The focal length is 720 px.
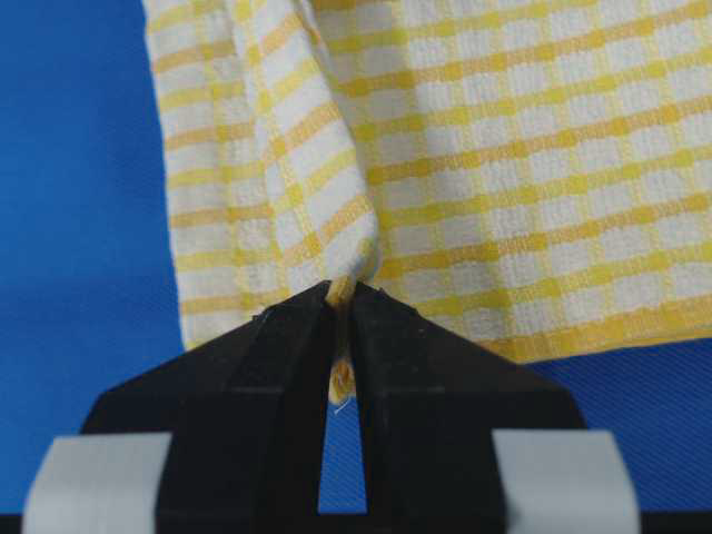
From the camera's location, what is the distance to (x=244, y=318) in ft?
0.660

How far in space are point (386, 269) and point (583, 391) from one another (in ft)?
0.205

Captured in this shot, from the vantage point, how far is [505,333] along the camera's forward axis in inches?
7.57

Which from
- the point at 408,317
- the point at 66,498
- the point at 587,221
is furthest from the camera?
the point at 587,221

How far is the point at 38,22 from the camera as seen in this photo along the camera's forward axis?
10.01 inches

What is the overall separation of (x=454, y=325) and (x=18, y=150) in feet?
0.524

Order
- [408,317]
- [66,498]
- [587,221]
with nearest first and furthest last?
1. [66,498]
2. [408,317]
3. [587,221]

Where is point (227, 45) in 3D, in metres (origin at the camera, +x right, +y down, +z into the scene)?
(-0.038, -0.071, 0.221)

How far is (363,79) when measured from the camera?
0.211m

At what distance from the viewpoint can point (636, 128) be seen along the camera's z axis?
198 millimetres

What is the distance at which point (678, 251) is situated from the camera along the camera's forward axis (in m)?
0.190

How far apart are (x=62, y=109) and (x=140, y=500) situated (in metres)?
0.201

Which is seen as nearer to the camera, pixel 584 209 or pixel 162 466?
pixel 162 466

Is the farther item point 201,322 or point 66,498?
point 201,322

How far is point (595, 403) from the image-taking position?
0.636 feet

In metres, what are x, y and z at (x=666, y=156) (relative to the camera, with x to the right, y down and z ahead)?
(0.085, -0.033, 0.195)

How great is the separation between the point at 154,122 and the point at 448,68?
0.097 meters

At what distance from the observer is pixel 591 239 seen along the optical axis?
0.637 ft

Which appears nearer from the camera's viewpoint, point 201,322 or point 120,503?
point 120,503

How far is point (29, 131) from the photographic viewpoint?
246 millimetres

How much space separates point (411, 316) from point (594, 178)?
9.8 centimetres

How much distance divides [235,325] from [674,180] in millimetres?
125

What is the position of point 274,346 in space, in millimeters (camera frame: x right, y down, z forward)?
(-11, 10, 106)
